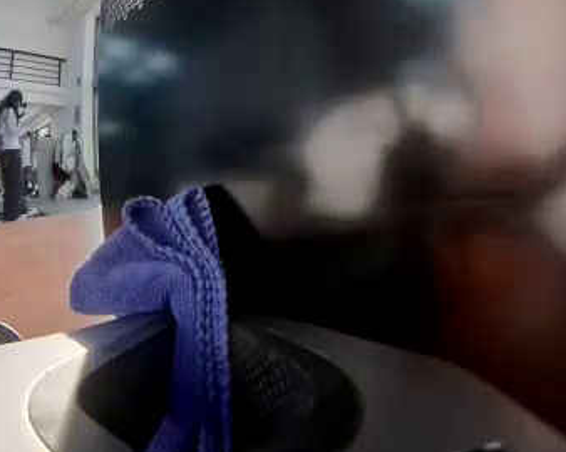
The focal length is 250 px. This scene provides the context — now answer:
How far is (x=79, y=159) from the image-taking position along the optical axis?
442.4cm

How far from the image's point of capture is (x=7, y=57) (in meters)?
2.586

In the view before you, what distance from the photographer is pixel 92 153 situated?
176.80 inches

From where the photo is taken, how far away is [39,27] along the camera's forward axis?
2.933 metres

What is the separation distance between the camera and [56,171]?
439.9 cm

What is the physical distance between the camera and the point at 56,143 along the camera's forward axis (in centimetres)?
424.5

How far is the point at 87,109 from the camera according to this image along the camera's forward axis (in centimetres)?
422.1

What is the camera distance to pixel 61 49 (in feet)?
12.146

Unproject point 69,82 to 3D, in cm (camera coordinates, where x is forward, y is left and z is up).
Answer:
(405.4, 504.1, 347.6)

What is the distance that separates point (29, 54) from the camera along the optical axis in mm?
3027
